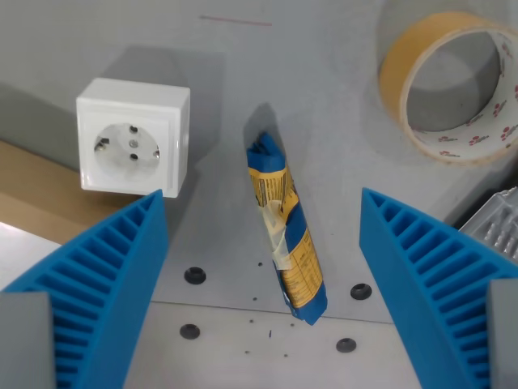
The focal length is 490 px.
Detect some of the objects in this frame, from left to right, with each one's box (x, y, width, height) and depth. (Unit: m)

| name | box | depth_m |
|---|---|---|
| brown cardboard piece | [0, 142, 138, 102] | 0.315 |
| white power socket | [77, 79, 113, 119] | 0.311 |
| blue yellow wrapper | [247, 133, 80, 192] | 0.359 |
| yellow tape roll | [379, 12, 139, 153] | 0.316 |
| clear plastic tray | [460, 187, 58, 76] | 0.362 |

